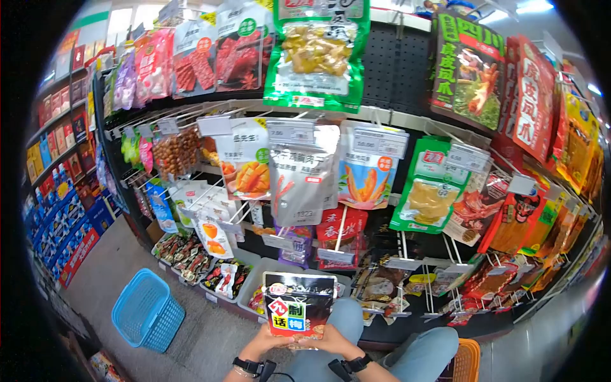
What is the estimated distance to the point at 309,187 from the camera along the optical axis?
0.37m

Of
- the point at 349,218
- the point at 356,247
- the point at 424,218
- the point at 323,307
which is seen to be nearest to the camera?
the point at 323,307

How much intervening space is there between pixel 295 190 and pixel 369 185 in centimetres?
21.5

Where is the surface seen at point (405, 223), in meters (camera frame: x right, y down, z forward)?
(0.211, 0.080, 0.445)

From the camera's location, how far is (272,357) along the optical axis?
68.4cm

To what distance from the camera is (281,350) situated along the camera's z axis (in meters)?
0.72

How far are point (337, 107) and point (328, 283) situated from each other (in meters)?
0.36

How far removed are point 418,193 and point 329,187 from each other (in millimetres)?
196

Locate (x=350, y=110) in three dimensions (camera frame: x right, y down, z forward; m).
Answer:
(0.059, -0.153, 0.347)

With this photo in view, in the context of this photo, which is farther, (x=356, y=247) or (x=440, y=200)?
(x=356, y=247)

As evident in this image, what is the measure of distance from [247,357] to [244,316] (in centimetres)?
66.8

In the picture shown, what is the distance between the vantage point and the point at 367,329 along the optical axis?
811 mm

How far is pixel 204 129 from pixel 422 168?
44.4 cm

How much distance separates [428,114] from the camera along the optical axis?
474 millimetres

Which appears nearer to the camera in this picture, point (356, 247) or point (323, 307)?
point (323, 307)

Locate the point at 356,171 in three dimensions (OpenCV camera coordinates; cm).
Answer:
(9.4, -4.8, 49.1)

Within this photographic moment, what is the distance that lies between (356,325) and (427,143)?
1.743ft

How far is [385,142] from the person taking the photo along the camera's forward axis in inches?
10.77

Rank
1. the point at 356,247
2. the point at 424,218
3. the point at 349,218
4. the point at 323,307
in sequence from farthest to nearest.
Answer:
the point at 356,247
the point at 349,218
the point at 424,218
the point at 323,307

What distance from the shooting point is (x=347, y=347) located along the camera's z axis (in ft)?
1.10

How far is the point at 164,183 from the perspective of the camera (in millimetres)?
516

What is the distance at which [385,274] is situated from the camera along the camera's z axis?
1.628 ft
